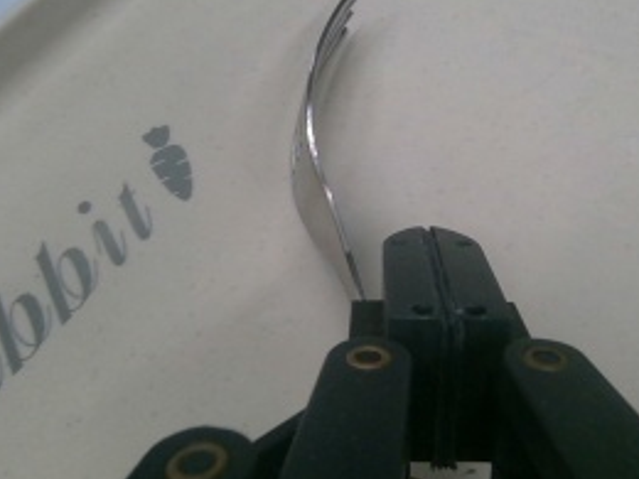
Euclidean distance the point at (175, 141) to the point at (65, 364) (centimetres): 6
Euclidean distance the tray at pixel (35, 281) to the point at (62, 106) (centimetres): 4
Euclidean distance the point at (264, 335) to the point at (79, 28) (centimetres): 9
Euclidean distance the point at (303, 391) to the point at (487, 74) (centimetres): 9
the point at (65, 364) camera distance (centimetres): 12
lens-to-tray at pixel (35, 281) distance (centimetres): 12
